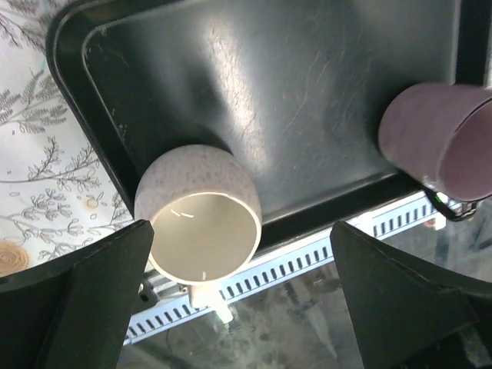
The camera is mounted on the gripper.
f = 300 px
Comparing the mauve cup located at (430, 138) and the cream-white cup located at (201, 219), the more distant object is the cream-white cup.
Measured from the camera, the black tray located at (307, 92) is 26.2 centimetres away.
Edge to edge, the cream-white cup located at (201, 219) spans 9.9 centimetres.
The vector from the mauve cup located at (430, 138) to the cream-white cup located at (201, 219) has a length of 19.8 centimetres.
